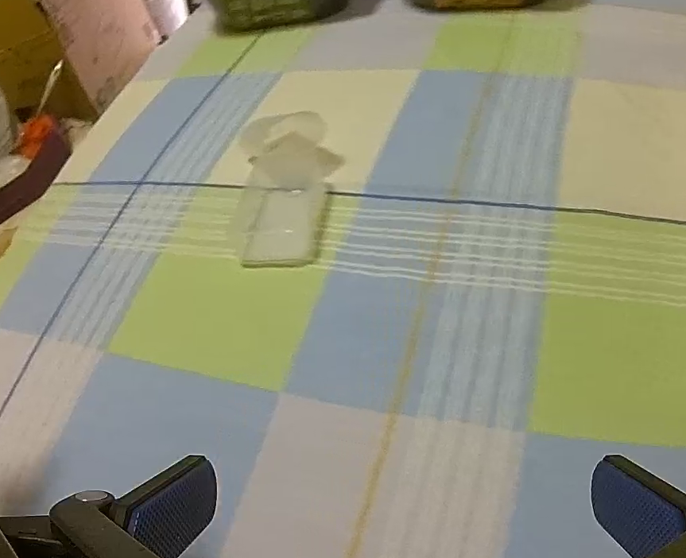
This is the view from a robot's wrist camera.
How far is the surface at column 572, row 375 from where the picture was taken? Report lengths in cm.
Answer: ~31.5cm.
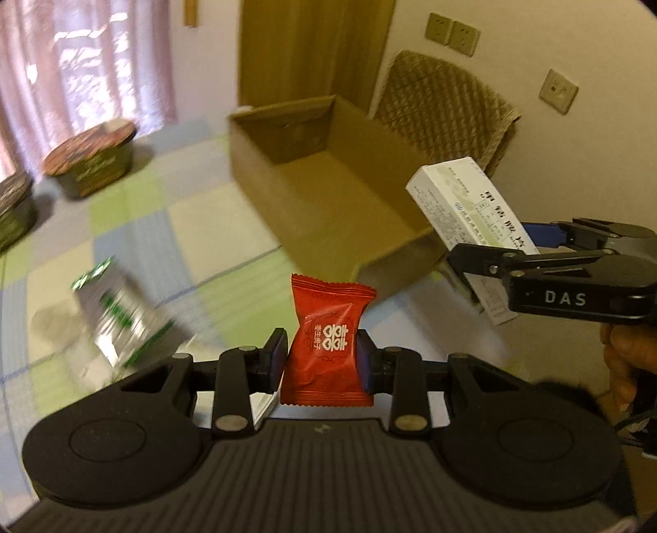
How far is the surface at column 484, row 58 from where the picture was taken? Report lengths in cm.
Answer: ~58.6cm.
